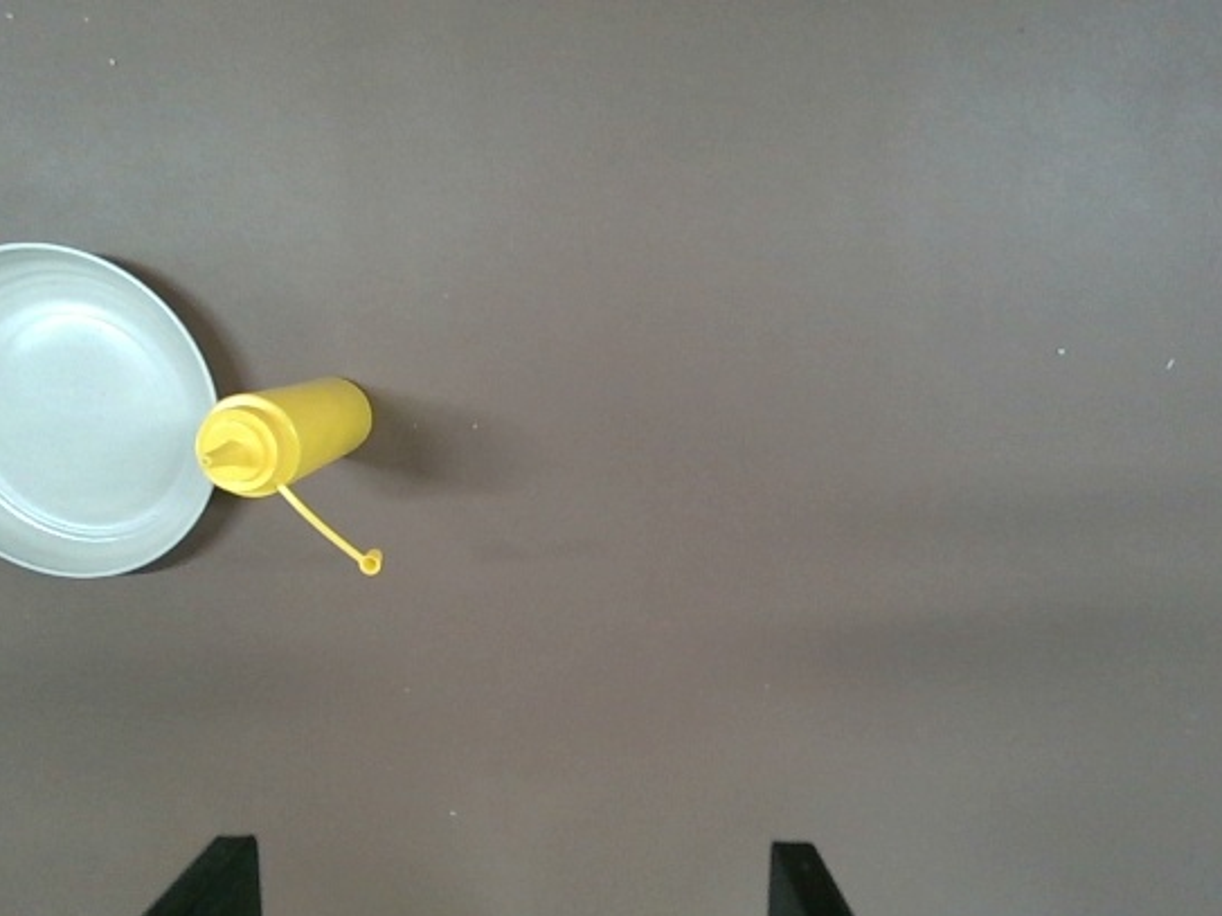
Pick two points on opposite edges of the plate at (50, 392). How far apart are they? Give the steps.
Actual span ≈ 19.7 cm
Opposite edges: (43, 571), (59, 247)
Span in the image = sqrt((59 - 43)^2 + (571 - 247)^2) = 324 px
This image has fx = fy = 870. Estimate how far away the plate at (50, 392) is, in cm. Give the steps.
Distance = focal length * actual span / span in the image = 870 * 19.7 / 324 = 52.9 cm
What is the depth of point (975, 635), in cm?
55.6
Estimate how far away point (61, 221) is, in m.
0.508
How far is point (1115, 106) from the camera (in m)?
0.474
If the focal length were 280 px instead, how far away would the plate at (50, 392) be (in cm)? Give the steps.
Distance = focal length * actual span / span in the image = 280 * 19.7 / 324 = 17.0 cm
